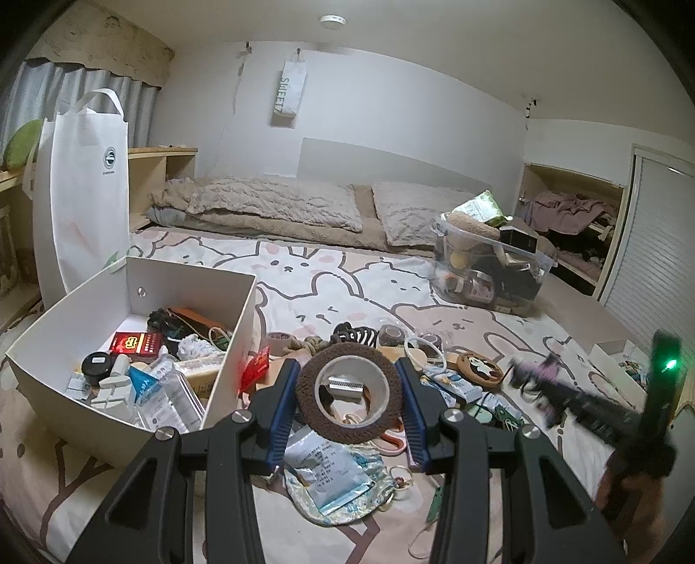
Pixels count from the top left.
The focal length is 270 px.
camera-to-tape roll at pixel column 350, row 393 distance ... 34.5 cm
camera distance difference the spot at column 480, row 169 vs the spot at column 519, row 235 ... 71.9 cm
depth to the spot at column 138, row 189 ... 80.6 cm
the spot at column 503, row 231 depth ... 63.0 cm
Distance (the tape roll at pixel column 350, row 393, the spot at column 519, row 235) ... 61.5 cm
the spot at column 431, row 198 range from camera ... 113.8 cm
